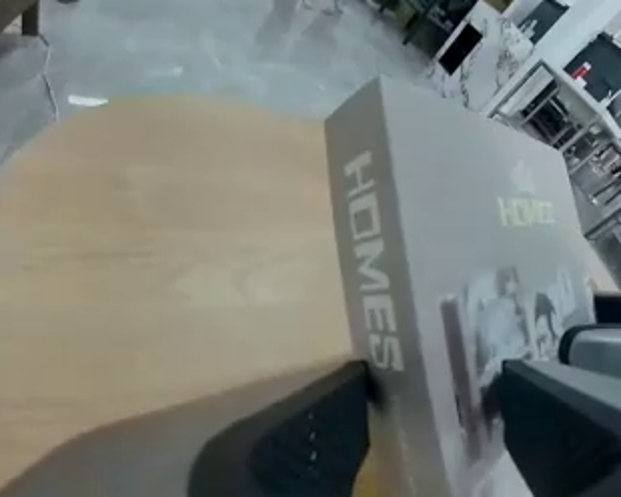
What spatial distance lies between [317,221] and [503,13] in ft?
11.47

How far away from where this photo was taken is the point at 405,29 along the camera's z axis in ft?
9.84

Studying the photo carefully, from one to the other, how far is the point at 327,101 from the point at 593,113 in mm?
1575

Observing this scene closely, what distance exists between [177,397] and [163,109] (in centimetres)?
23.8

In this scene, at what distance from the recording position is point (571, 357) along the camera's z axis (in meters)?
0.10

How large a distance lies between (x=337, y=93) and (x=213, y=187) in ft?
4.36

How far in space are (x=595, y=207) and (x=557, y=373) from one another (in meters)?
2.36

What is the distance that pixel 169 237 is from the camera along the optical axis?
0.22 metres

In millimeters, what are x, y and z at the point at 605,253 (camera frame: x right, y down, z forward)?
(1857, 87, 1308)

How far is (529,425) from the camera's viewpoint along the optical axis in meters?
0.07

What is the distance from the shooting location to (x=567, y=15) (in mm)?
1286

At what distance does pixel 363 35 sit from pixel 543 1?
1.78 meters

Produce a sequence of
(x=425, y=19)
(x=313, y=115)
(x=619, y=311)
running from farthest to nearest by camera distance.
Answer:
(x=425, y=19), (x=313, y=115), (x=619, y=311)

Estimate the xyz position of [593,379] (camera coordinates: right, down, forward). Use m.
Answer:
(0.067, 0.037, 0.051)

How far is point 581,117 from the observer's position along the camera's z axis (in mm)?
1221

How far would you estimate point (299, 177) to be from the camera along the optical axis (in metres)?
0.29

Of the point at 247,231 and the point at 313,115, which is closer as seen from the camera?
the point at 247,231

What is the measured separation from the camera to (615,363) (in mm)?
79

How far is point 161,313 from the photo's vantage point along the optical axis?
19.2cm

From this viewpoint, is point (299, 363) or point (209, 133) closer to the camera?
point (299, 363)

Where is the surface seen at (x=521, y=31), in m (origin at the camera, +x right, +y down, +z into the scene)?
(1.562, -1.807, 1.632)

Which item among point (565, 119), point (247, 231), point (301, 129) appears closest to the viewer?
point (247, 231)

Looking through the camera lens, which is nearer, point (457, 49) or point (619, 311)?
point (619, 311)
